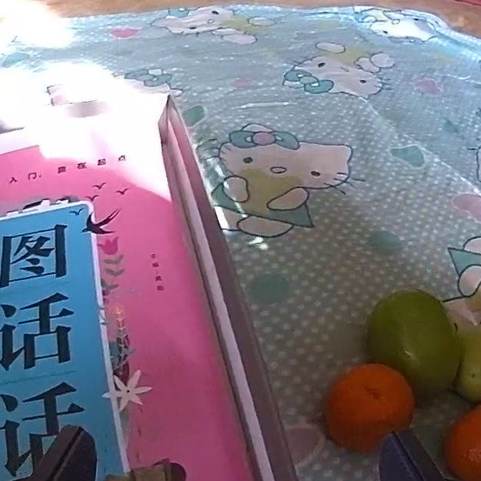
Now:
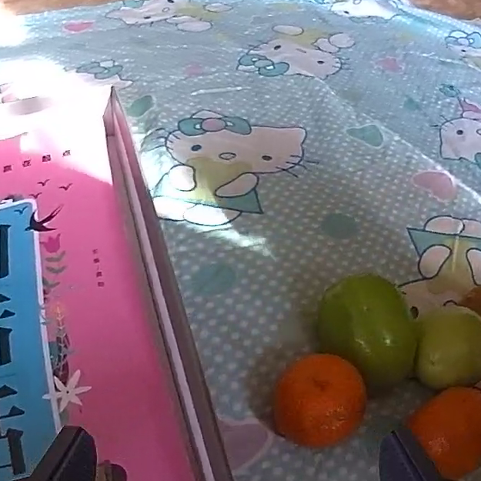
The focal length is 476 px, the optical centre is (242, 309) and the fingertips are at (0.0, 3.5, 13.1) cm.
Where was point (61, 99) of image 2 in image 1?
[116, 104]
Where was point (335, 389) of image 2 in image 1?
[385, 398]
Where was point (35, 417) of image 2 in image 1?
[94, 415]
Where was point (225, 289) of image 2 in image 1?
[279, 299]
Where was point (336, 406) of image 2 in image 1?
[384, 414]
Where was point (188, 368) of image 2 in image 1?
[251, 372]
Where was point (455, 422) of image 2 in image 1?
out of view
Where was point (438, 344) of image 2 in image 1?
[478, 359]
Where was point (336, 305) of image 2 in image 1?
[385, 318]
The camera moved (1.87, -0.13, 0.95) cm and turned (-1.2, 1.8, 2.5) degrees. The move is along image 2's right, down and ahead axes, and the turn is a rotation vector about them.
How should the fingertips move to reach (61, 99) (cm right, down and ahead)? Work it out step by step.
Match in image 1: (116, 104)
Lens distortion: too large to triangulate
Depth by eye ≈ 25.3 cm
Right of the camera ≈ -11.0 cm
Down from the camera ≈ -12.7 cm
From the fingertips = (right, down, depth) − fingertips = (-11.0, -12.7, 25.3) − (0.0, 3.5, 13.1) = (-11.0, -16.2, 12.2) cm
Between the fingers? no
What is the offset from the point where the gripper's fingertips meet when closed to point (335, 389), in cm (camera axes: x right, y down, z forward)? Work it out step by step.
Match in image 1: (385, 398)
Lens distortion: too large to triangulate
Depth by eye ≈ 17.5 cm
Right of the camera = (x − centre x) × depth ÷ focal length = (335 − 242) × 17.5 ÷ 476 = 3.4 cm
Down from the camera = (y − centre y) × depth ÷ focal length = (389 − 309) × 17.5 ÷ 476 = 2.9 cm
From the fingertips = (right, down, depth) − fingertips = (3.4, 2.9, 17.5) − (0.0, 3.5, 13.1) = (3.4, -0.6, 4.4) cm
Between the fingers? no
